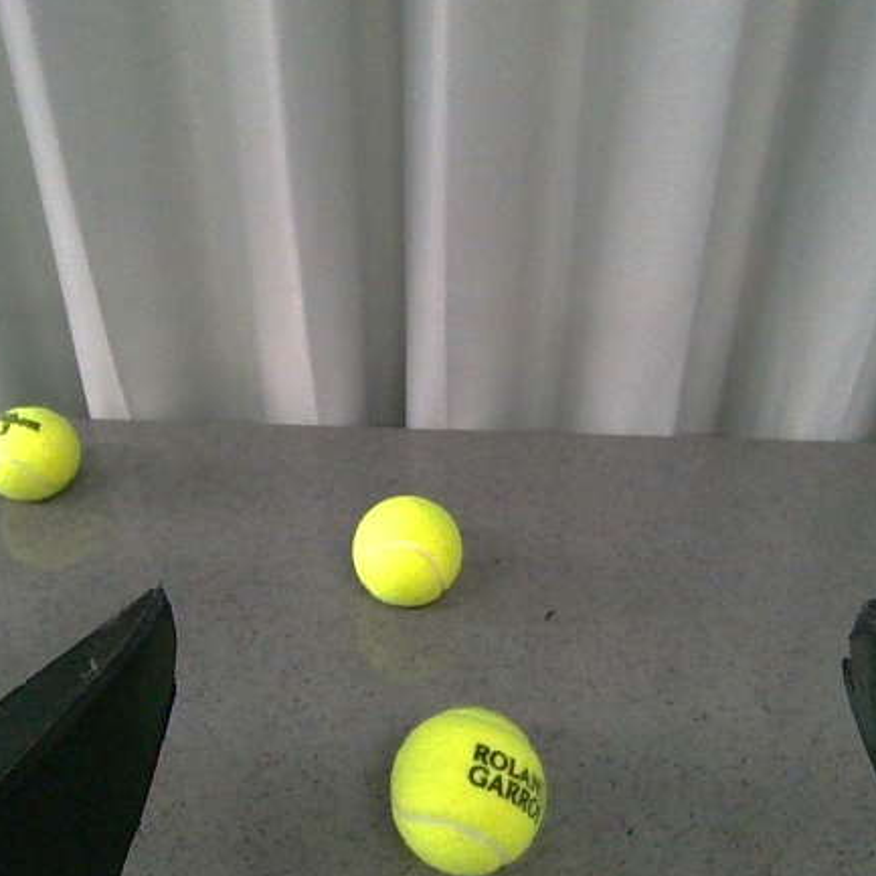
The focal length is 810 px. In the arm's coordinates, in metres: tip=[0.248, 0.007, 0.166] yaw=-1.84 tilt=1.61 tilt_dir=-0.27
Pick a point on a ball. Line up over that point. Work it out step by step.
Ball: pixel (468, 790)
Where the gripper would land: below the image
Offset right in the image ≈ 0.001 m
Offset up in the image ≈ 0.142 m
Image right, in the arm's axes = (cos(yaw), sin(yaw)) = (cos(-1.84), sin(-1.84)) = (-0.266, -0.964)
Image up, in the arm's axes = (-sin(yaw), cos(yaw)) = (0.964, -0.266)
Move = offset right · image right + offset up · image up = 0.001 · (-0.266, -0.964) + 0.142 · (0.964, -0.266) = (0.137, -0.039) m
Target = tip + move = (0.248, 0.007) + (0.137, -0.039) = (0.385, -0.032) m
Distance to move = √(0.137² + (-0.039)²) = 0.142 m
Already lined up (within 0.02 m)? 0.142 ≥ 0.02, so no
